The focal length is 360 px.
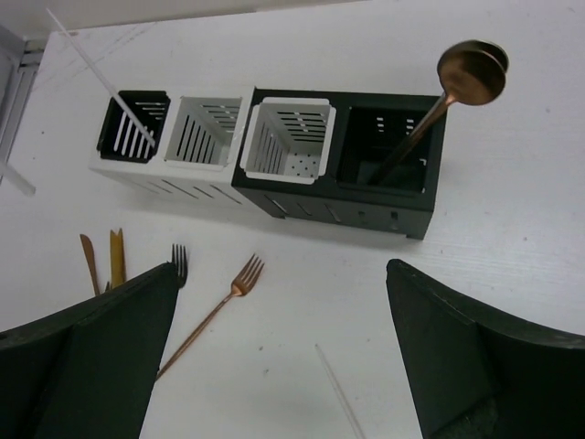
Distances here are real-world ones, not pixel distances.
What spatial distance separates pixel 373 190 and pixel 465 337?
0.784ft

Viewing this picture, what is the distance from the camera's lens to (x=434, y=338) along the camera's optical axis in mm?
98

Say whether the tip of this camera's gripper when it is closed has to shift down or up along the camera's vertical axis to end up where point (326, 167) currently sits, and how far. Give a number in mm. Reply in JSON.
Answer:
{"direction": "up", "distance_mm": 68}

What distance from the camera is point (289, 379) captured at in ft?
1.38

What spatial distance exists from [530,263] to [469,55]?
0.24 m

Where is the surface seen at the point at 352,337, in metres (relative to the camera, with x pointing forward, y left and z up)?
(0.413, -0.067, -0.133)

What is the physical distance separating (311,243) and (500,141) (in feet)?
0.83

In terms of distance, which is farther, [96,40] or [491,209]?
[96,40]

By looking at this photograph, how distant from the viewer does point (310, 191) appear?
0.33 meters

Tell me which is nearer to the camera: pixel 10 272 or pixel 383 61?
pixel 383 61

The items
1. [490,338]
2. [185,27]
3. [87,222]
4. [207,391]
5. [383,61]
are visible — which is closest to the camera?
[490,338]

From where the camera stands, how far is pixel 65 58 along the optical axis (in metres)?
0.66

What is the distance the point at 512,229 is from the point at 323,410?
0.29 metres

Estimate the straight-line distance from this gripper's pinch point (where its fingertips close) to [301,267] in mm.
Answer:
302

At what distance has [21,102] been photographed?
68.7 cm

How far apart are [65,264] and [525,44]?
70.3 cm

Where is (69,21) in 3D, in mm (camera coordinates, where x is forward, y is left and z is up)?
(651, 409, 366)

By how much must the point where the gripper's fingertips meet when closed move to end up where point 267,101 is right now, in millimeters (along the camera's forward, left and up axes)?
(212, 22, 139)

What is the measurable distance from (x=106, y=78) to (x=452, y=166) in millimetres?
576

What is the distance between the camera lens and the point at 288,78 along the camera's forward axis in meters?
0.52

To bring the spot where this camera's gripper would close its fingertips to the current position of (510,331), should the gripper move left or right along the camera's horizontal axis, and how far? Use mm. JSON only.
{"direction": "right", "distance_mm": 49}

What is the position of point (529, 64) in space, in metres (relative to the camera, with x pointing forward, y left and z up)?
(0.429, -0.283, 0.189)

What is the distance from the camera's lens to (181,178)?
37.7 cm

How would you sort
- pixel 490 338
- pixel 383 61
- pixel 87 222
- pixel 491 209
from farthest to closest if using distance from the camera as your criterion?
pixel 87 222, pixel 383 61, pixel 491 209, pixel 490 338

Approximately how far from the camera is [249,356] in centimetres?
44.0

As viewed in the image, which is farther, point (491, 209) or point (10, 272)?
point (10, 272)

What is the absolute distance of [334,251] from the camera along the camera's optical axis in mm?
441
